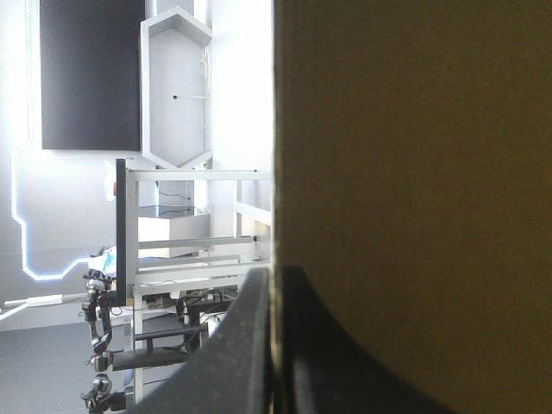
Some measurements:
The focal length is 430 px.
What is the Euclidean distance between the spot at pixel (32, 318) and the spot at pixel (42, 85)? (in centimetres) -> 256.6
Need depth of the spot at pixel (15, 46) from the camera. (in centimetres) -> 481.8
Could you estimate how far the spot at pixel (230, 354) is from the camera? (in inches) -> 3.0
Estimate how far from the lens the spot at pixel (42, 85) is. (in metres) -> 4.916
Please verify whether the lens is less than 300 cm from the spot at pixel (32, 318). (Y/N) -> N
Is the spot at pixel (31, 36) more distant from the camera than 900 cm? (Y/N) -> N
